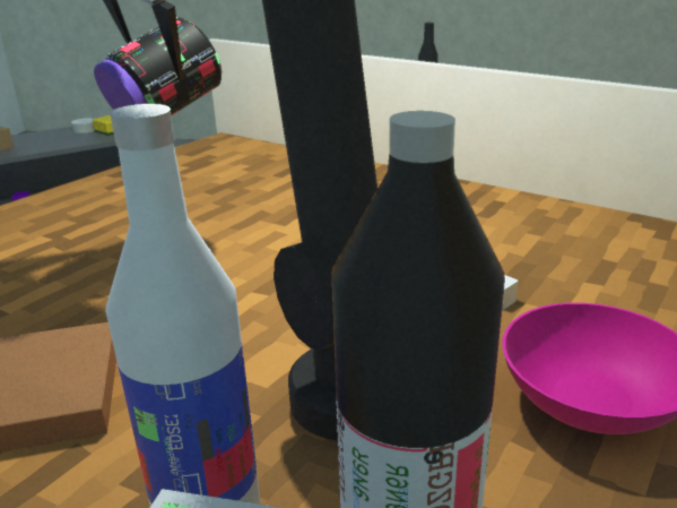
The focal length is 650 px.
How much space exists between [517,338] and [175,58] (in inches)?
18.04

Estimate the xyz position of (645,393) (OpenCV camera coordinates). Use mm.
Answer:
(285, 129, 577)

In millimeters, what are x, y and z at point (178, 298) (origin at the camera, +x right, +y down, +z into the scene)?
(-90, 25, 372)

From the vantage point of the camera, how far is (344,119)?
1.549ft

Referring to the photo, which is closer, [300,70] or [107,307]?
[107,307]

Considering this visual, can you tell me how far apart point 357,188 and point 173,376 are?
0.637 feet

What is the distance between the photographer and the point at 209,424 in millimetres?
407

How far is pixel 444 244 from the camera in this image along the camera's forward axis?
11.42 inches

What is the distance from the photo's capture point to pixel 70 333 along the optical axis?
67.0cm

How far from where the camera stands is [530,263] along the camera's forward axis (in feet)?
2.732

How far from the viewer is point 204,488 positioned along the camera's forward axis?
0.425 meters

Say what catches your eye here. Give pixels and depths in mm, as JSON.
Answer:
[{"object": "bottle", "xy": [416, 351], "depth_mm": 297}, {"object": "box", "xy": [24, 393], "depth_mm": 586}, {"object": "bowl", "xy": [602, 367], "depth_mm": 617}, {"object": "jar", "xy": [156, 70], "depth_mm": 723}]

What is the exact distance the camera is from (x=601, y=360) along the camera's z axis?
62.0 cm

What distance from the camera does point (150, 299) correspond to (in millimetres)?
370

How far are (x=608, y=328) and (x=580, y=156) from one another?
0.439 metres

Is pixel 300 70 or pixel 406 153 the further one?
pixel 300 70

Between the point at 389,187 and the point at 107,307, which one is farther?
the point at 107,307

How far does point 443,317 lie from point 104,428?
1.294 ft
